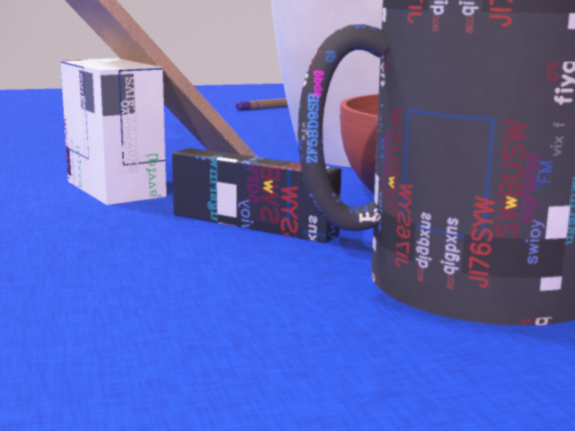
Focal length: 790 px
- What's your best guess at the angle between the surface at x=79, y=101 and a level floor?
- 90°
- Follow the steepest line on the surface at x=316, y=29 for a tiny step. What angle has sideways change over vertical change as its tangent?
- 8°
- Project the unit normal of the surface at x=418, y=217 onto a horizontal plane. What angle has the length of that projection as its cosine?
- 0°
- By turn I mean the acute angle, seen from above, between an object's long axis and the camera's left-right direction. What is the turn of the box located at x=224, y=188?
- 30°
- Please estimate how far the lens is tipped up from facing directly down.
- 74°
